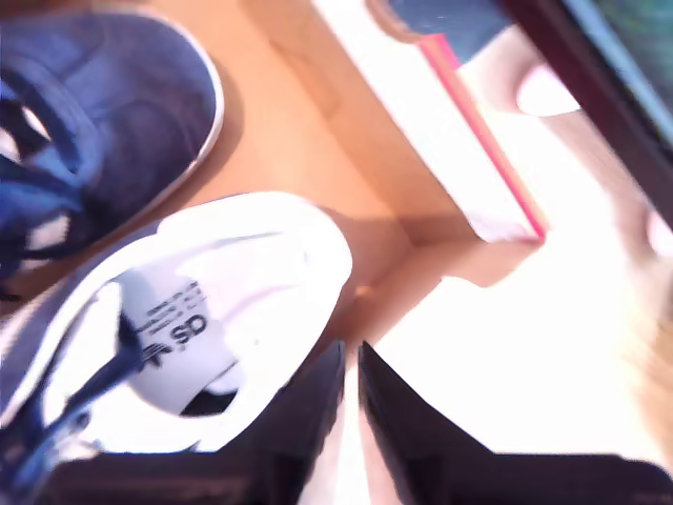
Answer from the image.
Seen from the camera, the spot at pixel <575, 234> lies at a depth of 31.5 cm.
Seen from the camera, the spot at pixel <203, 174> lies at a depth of 24.6 cm.
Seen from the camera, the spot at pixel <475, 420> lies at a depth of 28.3 cm.
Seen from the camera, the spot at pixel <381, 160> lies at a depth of 24.0 cm.
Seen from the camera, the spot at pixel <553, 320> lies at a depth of 30.4 cm.
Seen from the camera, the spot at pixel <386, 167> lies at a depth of 24.1 cm.
